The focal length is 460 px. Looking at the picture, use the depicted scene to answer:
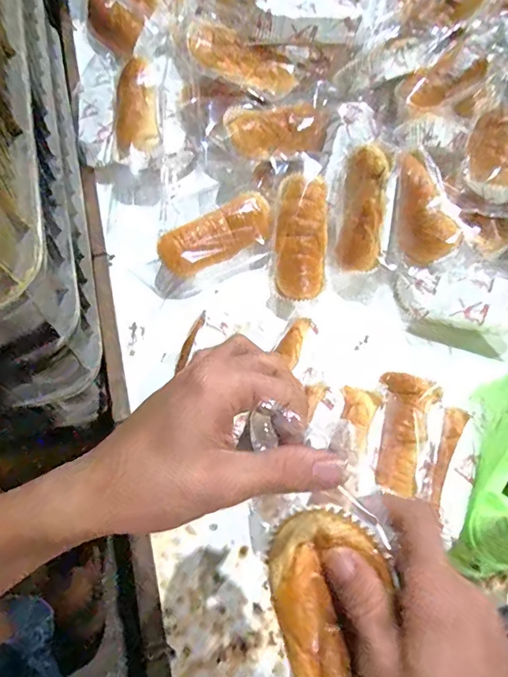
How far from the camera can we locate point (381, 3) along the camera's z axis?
0.624 meters

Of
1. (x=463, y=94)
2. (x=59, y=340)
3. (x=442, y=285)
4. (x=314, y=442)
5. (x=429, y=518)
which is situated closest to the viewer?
(x=429, y=518)

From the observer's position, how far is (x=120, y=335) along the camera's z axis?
20.51 inches

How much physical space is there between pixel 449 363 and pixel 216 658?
0.384 m

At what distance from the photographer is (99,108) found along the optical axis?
60.4 cm

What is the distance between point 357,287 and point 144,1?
54.6 centimetres

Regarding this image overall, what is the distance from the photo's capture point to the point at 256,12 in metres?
0.555

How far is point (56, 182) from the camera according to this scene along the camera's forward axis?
44.1 cm

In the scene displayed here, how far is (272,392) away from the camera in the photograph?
23.1 centimetres

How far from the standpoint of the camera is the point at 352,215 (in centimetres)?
53.2

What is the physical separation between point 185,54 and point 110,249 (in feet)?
0.837

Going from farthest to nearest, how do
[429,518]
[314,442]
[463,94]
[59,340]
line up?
[463,94], [314,442], [59,340], [429,518]

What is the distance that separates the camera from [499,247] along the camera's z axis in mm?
559

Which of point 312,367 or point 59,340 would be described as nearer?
point 59,340

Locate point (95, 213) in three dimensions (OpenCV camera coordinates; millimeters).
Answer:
(-200, -158, 580)

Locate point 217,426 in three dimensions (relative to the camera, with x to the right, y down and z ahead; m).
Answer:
(-0.017, 0.041, 0.215)

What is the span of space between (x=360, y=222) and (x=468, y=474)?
286mm

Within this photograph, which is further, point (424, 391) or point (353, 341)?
point (353, 341)

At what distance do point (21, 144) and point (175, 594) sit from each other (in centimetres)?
40.0

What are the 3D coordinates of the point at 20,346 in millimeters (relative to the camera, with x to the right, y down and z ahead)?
(-187, 6, 369)

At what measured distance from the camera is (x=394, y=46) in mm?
564

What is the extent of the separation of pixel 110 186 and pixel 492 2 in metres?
0.590

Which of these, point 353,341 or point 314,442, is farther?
point 353,341
